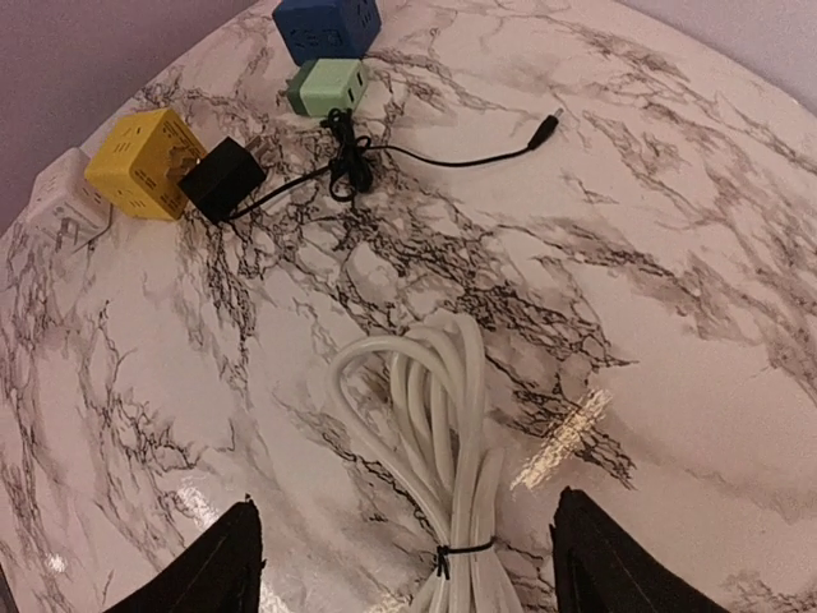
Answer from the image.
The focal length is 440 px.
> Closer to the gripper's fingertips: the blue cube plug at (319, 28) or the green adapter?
the green adapter
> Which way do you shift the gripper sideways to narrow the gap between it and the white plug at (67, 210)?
left
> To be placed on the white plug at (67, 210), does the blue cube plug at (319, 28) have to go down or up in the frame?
down
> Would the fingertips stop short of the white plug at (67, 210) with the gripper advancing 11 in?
no
